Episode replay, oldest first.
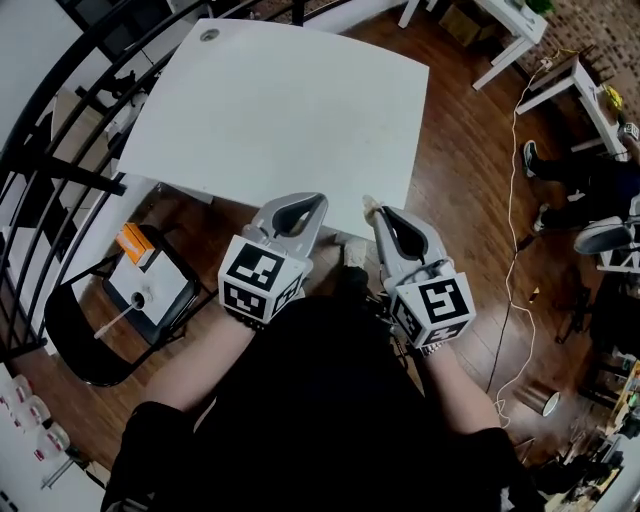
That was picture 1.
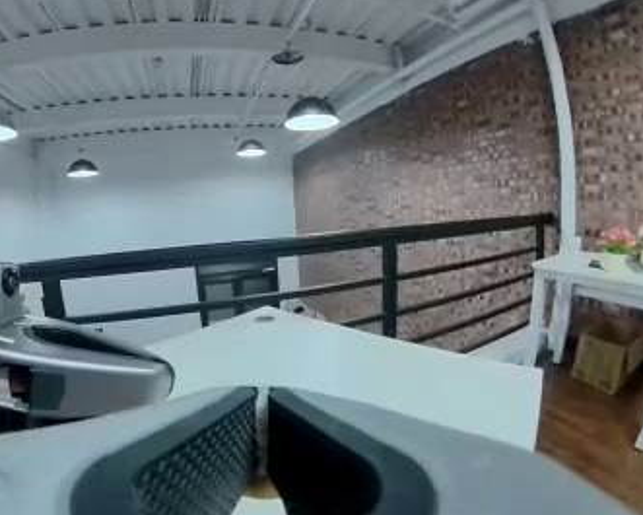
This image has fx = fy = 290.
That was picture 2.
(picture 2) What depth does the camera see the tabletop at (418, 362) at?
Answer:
0.63 m.
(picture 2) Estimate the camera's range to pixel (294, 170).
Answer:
6.19 m.
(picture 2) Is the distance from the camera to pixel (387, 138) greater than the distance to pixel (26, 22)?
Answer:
Yes.
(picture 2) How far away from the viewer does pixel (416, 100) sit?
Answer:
3.08 m.
